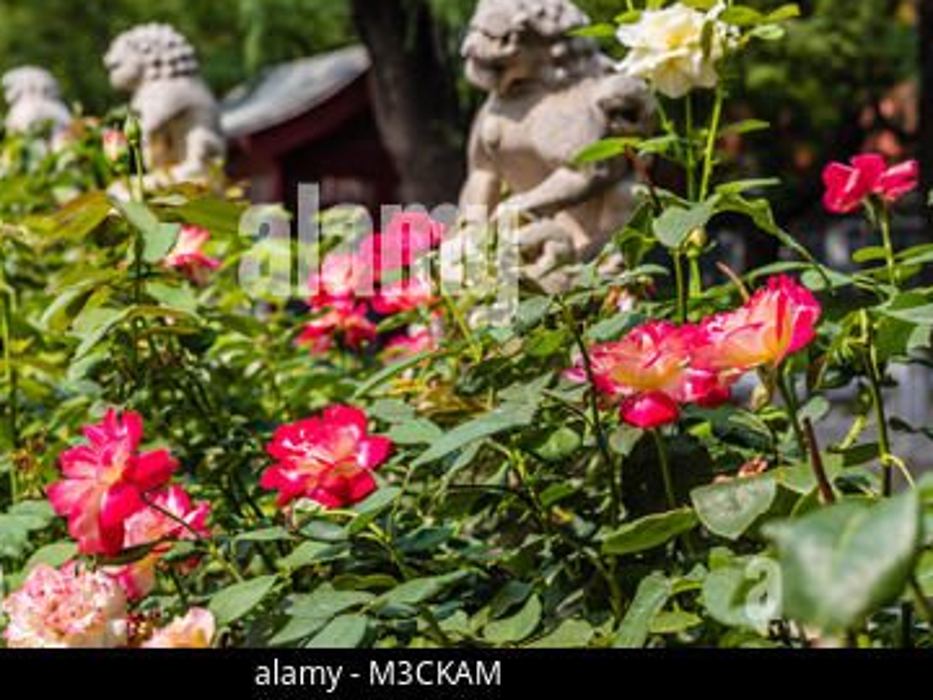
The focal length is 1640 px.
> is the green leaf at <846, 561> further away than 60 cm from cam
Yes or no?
Yes
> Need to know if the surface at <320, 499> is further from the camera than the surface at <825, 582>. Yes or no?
Yes
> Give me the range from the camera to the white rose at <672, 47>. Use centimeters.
Its depth is about 133.7 cm.
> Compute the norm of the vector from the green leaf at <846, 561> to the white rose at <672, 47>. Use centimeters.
My estimate is 59.4 cm.
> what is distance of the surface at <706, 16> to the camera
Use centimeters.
Depth: 133.0 cm.
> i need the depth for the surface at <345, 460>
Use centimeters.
117.4 cm.
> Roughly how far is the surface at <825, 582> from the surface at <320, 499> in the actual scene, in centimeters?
Estimated: 42.5 cm.
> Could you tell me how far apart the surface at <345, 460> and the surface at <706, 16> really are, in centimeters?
Best guess: 47.6 cm.
